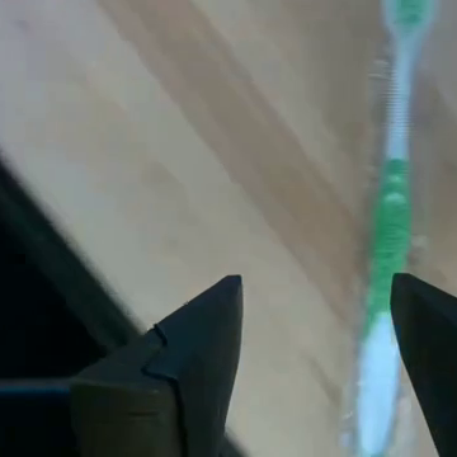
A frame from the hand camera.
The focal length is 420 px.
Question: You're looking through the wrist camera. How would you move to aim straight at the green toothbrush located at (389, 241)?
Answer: Move 0.023 meters to the right and 0.002 meters up to align with the green toothbrush located at (389, 241).

